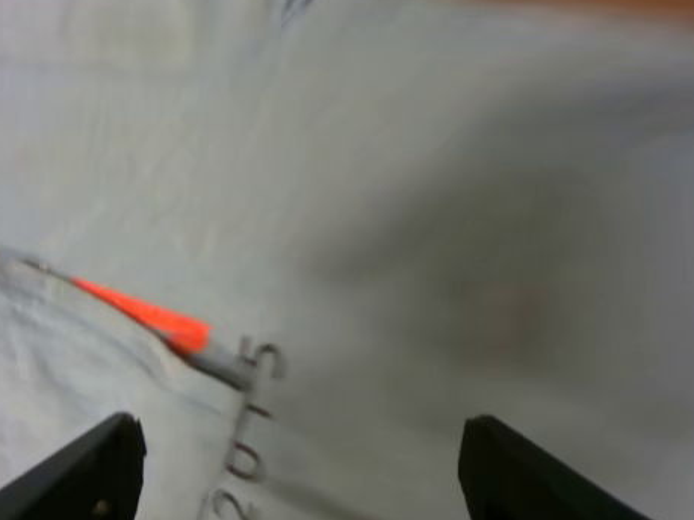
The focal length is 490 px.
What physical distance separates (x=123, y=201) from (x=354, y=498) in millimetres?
116

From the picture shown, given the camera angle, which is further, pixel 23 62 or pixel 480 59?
pixel 23 62

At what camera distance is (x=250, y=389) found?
145 mm

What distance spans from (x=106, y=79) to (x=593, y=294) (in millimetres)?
159

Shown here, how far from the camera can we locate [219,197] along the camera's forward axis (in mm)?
147

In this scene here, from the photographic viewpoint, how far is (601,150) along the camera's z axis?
0.121 meters

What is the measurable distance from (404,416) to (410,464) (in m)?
0.013

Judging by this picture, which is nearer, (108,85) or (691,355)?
(691,355)

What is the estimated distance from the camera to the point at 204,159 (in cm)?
14.8

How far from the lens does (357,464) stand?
0.449 feet

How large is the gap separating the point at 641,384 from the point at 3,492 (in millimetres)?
128

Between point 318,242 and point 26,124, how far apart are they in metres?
0.119

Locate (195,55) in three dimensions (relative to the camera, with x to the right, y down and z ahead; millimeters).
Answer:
(-47, -64, 149)

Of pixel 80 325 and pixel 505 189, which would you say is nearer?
pixel 505 189

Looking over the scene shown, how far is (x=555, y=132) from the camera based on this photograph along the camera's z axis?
12.4 centimetres

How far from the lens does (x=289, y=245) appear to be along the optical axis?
14.1 cm

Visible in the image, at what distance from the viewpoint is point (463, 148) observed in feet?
0.424

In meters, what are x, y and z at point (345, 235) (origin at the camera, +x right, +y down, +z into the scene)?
(-0.001, -0.007, 0.137)

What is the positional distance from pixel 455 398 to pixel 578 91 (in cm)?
8.1

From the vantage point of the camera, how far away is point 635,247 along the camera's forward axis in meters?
0.120

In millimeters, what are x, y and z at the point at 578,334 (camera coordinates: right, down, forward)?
(55, 18, 123)
